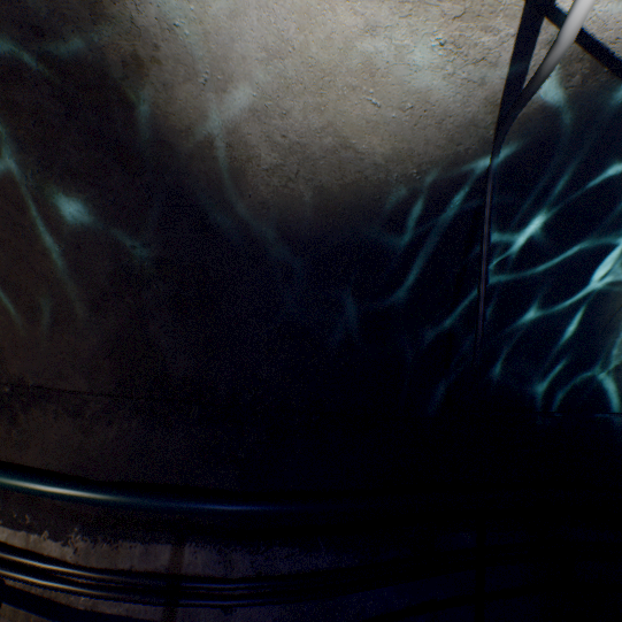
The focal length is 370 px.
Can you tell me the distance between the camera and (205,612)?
2.21 meters

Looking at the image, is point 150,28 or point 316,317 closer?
point 150,28

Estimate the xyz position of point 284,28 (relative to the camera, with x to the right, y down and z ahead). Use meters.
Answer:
(-0.10, -1.07, 1.44)

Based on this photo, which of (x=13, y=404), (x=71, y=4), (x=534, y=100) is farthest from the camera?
(x=13, y=404)

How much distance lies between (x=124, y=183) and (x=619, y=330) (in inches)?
162

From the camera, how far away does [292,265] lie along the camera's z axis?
218 cm

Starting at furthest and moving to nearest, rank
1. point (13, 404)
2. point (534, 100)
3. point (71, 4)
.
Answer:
1. point (13, 404)
2. point (534, 100)
3. point (71, 4)

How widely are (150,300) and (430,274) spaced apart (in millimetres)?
1805

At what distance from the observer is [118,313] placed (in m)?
2.23

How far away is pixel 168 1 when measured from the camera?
4.51 ft

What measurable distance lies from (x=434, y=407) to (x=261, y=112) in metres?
2.49

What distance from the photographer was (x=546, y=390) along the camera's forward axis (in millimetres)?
3514

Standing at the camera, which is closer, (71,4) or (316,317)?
(71,4)

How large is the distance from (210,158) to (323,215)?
0.65 m

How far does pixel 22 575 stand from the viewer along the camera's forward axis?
2196 millimetres

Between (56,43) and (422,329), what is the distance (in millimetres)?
2527

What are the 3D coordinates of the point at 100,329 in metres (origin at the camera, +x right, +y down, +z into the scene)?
(-1.33, 0.12, 2.26)

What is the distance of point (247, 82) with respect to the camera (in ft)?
5.18

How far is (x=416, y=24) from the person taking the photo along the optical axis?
57.6 inches

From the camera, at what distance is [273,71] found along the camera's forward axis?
5.10 feet

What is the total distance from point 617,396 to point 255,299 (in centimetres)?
377

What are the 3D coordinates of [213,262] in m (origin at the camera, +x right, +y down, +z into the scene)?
(-0.57, -0.28, 2.12)
